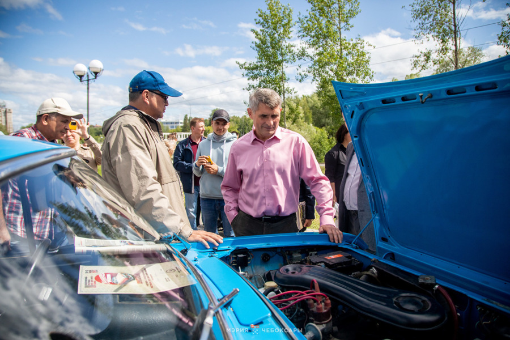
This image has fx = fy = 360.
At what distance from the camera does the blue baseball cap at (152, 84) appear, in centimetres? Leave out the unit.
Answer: 178.2
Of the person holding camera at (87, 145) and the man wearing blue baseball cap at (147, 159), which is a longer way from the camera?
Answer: person holding camera
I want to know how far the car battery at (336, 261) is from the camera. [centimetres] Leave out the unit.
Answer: 157.0
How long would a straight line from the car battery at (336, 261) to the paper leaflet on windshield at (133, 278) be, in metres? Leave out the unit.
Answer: 0.896
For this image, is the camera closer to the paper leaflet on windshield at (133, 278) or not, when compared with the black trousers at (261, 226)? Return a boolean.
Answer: true
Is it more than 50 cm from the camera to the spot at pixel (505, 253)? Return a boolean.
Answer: true
